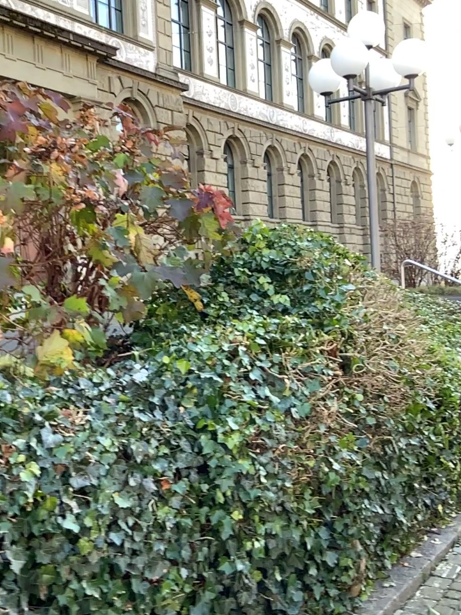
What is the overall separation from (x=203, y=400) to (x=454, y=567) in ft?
6.91

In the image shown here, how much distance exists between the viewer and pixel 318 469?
3.47 m

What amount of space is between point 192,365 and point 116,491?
2.60ft

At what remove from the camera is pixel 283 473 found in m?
3.17

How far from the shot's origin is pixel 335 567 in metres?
3.57

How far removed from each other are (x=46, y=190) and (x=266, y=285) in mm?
1471

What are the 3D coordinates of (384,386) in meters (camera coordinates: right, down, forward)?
(0.84, 0.43, 4.14)

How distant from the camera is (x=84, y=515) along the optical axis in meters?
2.30

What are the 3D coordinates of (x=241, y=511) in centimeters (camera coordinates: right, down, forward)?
(4, 81, 299)

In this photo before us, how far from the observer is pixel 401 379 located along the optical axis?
4489mm

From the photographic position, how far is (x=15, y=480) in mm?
2174

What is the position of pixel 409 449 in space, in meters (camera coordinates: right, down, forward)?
(1.04, 0.82, 4.44)

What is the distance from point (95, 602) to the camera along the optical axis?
2.28 meters

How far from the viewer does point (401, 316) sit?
5028 millimetres

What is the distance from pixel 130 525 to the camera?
2.46 metres
